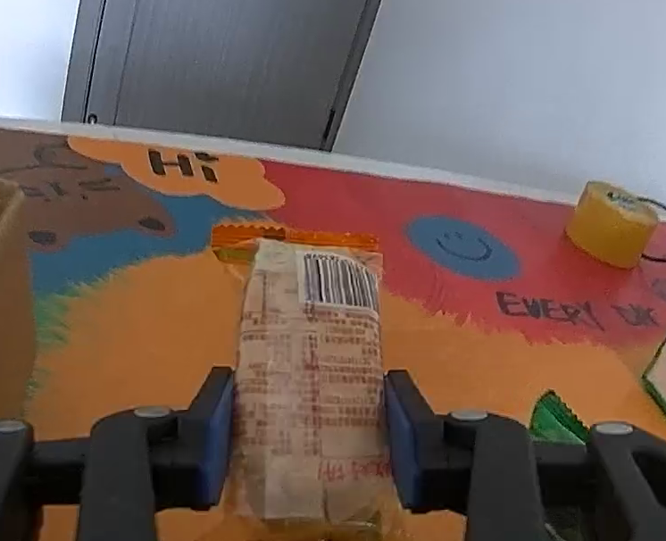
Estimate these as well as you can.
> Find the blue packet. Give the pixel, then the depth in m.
I don't see any blue packet in this image.
